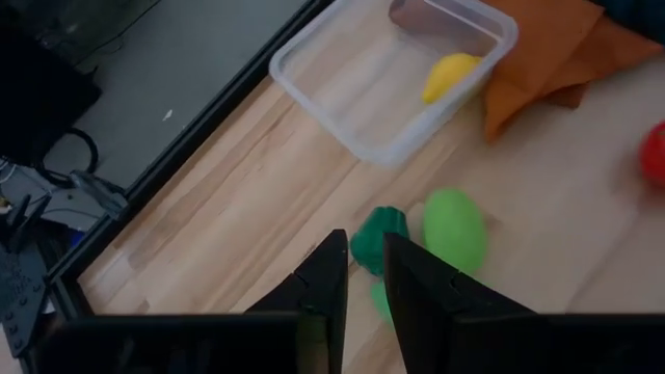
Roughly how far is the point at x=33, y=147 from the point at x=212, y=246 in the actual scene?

2206 mm.

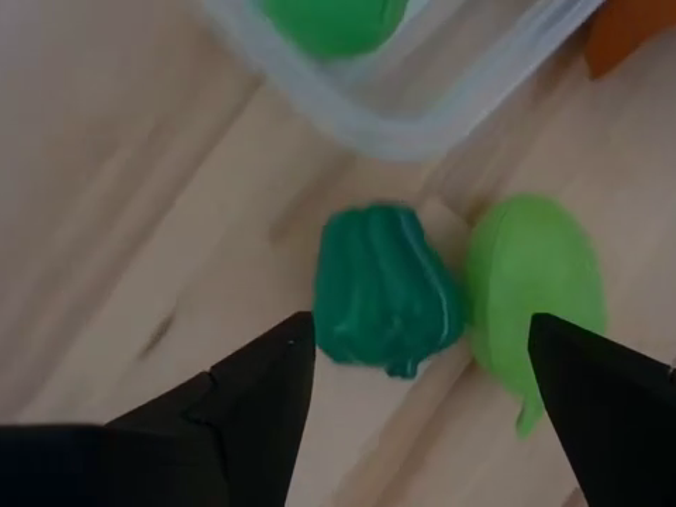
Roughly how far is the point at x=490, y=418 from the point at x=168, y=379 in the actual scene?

127 mm.

